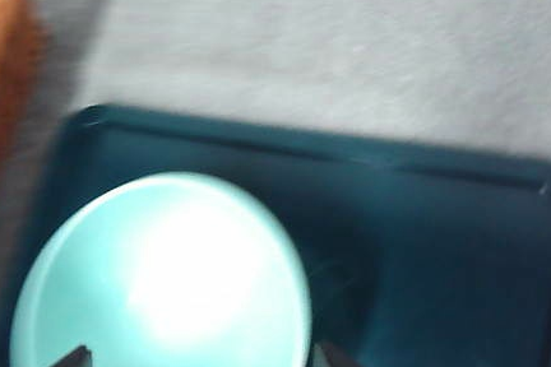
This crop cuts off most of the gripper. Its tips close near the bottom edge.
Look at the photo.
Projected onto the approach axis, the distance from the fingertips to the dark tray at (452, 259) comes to 12 cm.
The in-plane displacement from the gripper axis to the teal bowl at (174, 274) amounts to 1 cm to the left and 5 cm down.
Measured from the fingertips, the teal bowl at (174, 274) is 16 cm away.
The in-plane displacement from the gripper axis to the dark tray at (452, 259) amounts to 11 cm to the right and 3 cm down.
